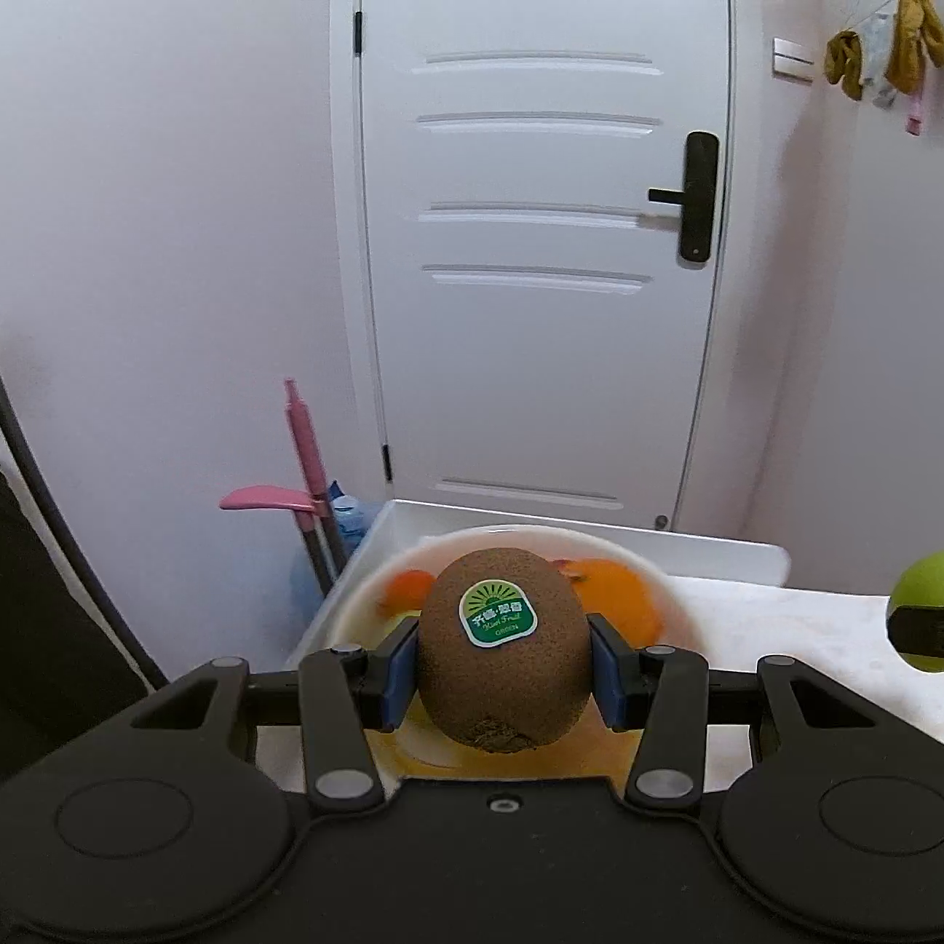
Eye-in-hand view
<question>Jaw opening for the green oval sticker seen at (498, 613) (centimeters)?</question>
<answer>Around 1.8 cm across.</answer>
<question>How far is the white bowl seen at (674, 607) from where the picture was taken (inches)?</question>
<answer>Approximately 11.7 in.</answer>
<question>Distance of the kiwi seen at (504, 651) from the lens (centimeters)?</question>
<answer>Its depth is about 12.5 cm.</answer>
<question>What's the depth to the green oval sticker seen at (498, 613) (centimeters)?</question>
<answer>It's about 13.1 cm away.</answer>
